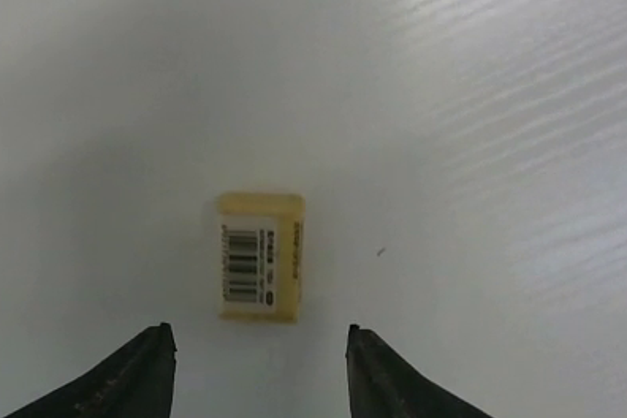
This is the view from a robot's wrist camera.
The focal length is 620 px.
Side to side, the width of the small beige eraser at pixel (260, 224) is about 20 millimeters.
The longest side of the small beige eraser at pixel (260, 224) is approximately 34 millimeters.
